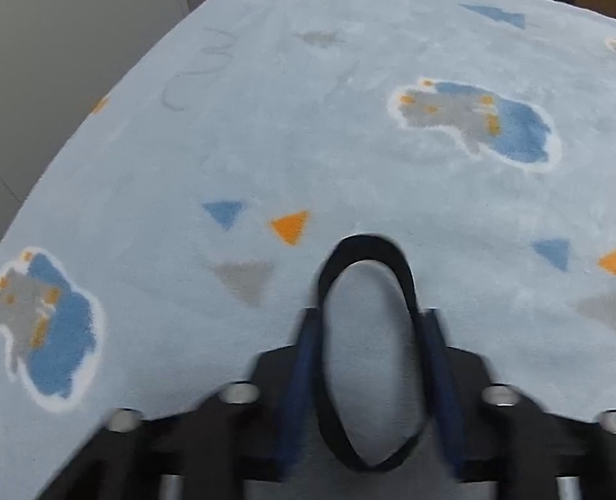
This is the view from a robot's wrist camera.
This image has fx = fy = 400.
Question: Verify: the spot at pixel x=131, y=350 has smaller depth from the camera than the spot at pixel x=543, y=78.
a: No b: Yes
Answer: b

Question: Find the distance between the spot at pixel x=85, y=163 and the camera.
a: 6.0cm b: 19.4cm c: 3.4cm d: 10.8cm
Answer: b

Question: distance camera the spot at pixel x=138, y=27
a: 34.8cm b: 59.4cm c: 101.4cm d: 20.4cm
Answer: b

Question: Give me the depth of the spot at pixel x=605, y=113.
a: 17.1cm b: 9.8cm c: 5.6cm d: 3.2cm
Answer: a

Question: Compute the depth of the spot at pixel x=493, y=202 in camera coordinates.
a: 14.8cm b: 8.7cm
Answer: a

